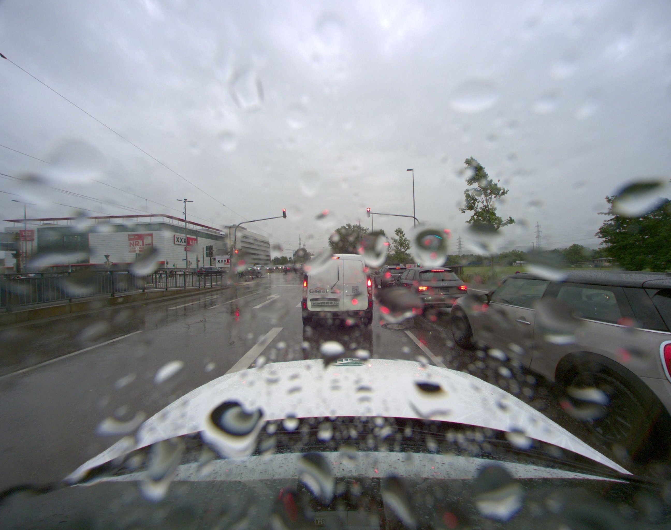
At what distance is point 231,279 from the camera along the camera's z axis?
64.8 ft

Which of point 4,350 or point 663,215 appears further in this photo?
point 663,215

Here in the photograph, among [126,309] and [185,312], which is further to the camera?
[185,312]

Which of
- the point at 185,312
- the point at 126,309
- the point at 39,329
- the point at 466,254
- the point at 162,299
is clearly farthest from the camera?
the point at 466,254

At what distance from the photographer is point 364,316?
591cm

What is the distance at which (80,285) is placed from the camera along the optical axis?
26.7 ft

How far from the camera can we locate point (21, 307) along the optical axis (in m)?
6.89

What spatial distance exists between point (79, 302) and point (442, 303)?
11.3m

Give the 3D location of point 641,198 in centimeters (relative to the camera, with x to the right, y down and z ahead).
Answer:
(3644, -775, 3034)

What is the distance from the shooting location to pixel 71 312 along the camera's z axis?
770cm

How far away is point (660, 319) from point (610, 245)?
1723 inches

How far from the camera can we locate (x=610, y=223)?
30893 millimetres

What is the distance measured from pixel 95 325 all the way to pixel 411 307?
1047cm

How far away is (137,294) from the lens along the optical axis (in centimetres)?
1029

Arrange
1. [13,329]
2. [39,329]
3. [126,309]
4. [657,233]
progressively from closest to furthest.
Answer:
[13,329], [39,329], [126,309], [657,233]

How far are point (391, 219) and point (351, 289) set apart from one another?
18743mm

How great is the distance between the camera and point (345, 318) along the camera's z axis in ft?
19.2

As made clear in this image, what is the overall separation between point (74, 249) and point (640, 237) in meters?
53.5

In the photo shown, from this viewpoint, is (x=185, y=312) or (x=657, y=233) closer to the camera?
(x=185, y=312)

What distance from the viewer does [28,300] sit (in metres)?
6.82

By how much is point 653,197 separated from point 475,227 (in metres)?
30.9

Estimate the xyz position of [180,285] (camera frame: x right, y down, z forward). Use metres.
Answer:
(-8.43, 1.16, 13.22)

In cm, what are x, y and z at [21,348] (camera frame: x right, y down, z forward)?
(-819, 215, 646)
